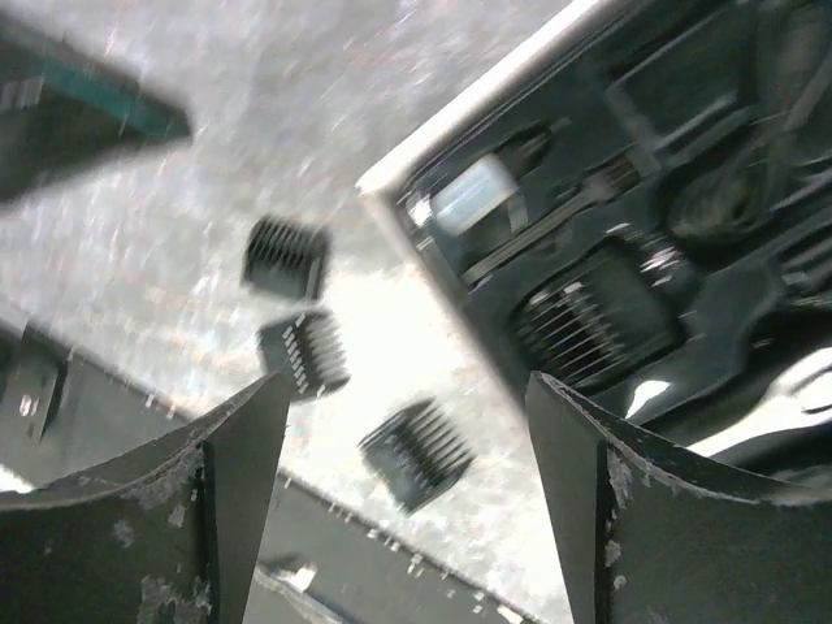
Distance from the end of the fingers to the comb attachment at (x=414, y=451), please. Report lengths in millimetres. Leave out the unit.
141
